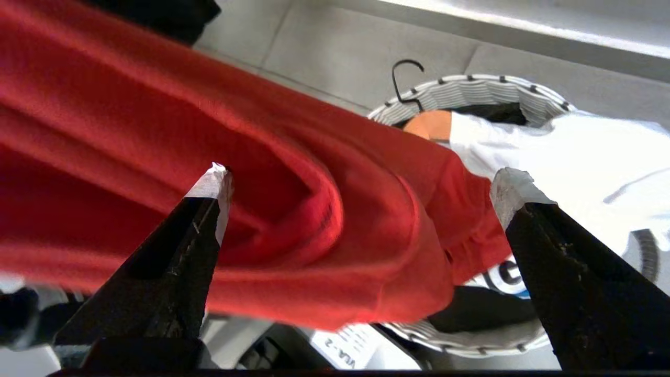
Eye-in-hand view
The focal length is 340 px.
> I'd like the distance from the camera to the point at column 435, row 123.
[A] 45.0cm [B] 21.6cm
A
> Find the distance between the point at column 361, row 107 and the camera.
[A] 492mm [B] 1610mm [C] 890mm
C
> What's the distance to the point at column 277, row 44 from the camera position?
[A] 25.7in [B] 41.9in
B
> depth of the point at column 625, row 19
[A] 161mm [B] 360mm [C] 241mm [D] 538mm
D
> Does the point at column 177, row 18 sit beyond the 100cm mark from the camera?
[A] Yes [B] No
B
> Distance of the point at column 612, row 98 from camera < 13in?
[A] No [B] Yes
A
